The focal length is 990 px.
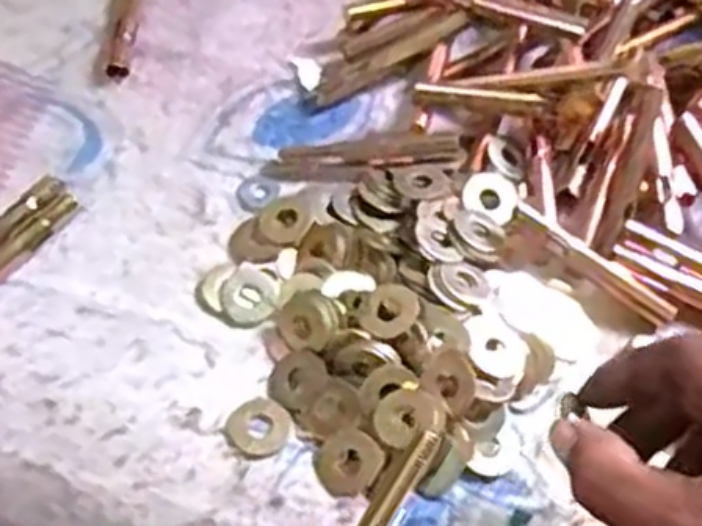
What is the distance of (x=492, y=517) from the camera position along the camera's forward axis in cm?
38.6

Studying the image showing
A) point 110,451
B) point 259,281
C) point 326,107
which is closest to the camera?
point 110,451

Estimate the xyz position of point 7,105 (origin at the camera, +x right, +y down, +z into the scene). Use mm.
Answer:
(-163, -75, 474)

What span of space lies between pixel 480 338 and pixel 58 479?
0.176 m

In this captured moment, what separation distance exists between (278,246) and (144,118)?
0.097 meters

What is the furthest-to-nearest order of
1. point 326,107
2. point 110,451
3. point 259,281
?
point 326,107, point 259,281, point 110,451

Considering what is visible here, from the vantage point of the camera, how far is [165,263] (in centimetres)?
44.0

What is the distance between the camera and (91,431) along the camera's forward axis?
395 mm

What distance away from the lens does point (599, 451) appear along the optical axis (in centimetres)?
31.1

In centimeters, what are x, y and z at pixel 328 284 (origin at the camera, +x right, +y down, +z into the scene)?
(-1.0, 0.9, 42.0)

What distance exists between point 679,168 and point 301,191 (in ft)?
0.580

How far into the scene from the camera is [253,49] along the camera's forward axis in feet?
1.637

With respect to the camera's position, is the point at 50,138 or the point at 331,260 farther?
the point at 50,138

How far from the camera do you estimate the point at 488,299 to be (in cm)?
42.0

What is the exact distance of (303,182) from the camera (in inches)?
18.20

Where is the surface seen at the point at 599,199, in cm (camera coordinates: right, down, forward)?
(11.5, -2.9, 45.5)

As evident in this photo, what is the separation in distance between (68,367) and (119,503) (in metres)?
0.062

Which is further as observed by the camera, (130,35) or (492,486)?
(130,35)

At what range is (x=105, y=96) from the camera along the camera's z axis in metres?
0.484

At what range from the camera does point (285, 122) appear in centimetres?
48.0

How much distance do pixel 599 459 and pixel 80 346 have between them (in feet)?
0.720

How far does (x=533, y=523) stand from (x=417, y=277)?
0.358 ft

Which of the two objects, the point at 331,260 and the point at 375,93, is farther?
the point at 375,93
